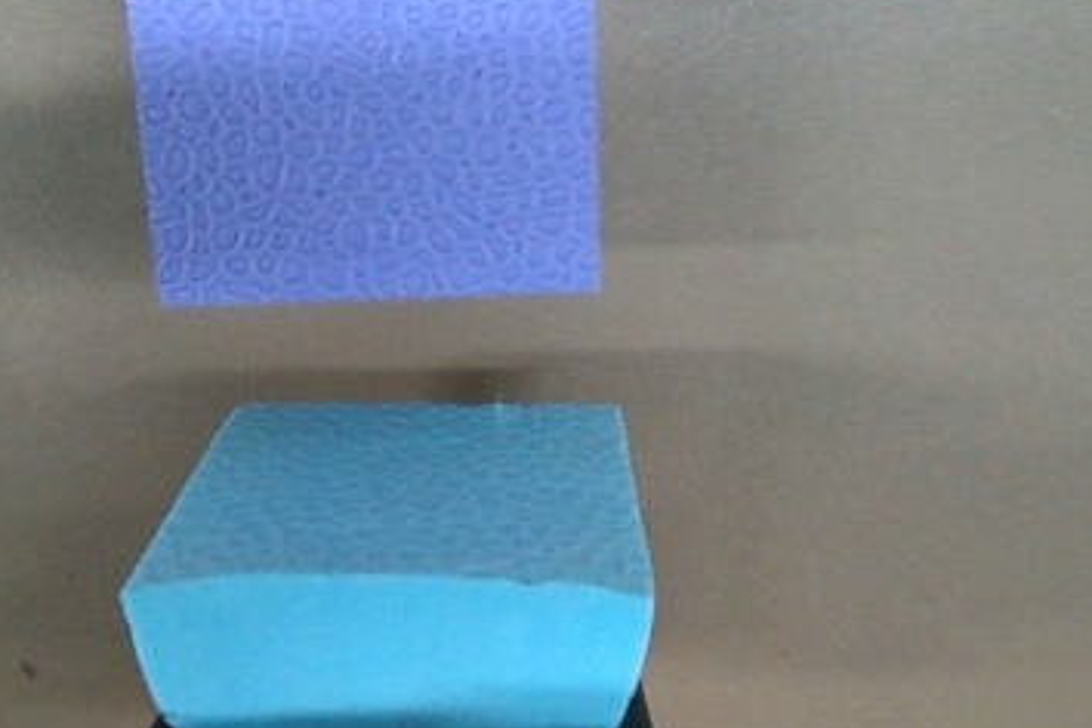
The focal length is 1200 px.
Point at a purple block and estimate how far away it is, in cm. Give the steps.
Pixel: (362, 10)
Edges: (136, 76), (592, 58)
Size in pixels = sqrt((592 - 136)**2 + (76 - 58)**2) = 456 px
True size ~ 5.9 cm
Depth = focal length * true size / size in pixels = 1200 * 5.9 / 456 = 15.5 cm
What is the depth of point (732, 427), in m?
0.227
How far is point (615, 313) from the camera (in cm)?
22.1
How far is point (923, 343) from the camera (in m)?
0.222
